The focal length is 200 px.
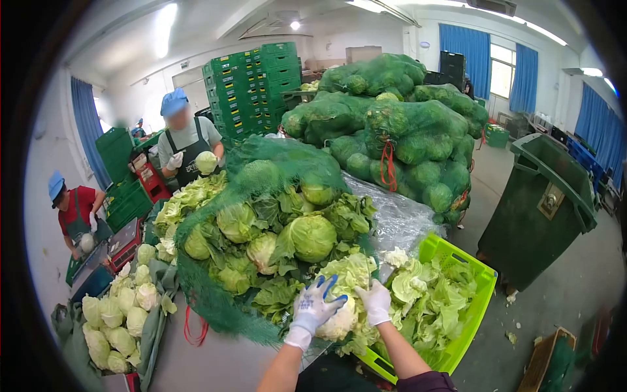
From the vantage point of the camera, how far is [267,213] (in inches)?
24.25

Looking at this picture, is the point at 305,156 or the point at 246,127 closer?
the point at 305,156

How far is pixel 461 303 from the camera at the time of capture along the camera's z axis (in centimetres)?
57.6

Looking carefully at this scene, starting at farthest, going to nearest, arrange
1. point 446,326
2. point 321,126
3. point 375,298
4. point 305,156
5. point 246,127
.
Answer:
1. point 246,127
2. point 321,126
3. point 305,156
4. point 446,326
5. point 375,298

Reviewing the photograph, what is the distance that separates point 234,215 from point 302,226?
0.205 meters

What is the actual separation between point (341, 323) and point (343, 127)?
998mm

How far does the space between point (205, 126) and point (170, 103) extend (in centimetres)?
33.5

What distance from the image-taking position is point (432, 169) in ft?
2.801

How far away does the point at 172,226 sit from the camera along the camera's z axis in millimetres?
684

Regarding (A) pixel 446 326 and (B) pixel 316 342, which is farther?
(A) pixel 446 326

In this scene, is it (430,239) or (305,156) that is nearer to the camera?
(430,239)

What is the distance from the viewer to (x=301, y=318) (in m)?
0.369

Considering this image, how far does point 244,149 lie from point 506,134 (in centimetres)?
463.4

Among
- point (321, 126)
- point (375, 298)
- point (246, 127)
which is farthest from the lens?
point (246, 127)

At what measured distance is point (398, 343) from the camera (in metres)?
0.352

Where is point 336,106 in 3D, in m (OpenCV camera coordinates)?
(0.026, -0.559, 1.029)

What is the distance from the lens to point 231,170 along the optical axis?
1.077 meters

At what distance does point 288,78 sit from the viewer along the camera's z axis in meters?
2.442

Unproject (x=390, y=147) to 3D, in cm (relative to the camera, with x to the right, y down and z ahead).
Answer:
(25.6, -25.6, 81.7)

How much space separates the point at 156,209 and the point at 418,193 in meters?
1.554

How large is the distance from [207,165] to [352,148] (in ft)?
2.696

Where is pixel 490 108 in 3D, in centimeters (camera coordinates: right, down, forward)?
(466.4, -286.7, 395.6)

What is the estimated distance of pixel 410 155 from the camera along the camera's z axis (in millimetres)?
804
